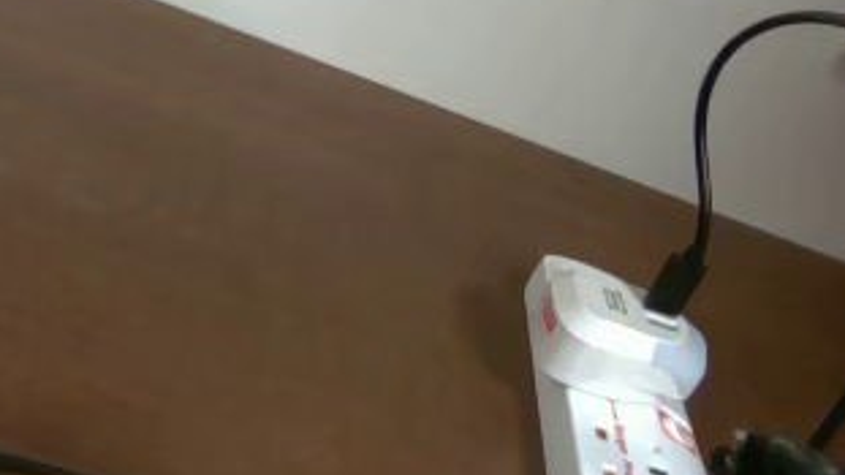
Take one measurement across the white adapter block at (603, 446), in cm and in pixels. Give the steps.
Actual size ≈ 6.5 cm
Endpoints: (543, 452), (695, 437)
Size in pixels = sqrt((695 - 543)^2 + (452 - 437)^2) = 153 px
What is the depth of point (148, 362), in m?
0.335
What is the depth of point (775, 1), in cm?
57.6
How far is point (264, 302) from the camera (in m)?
0.388
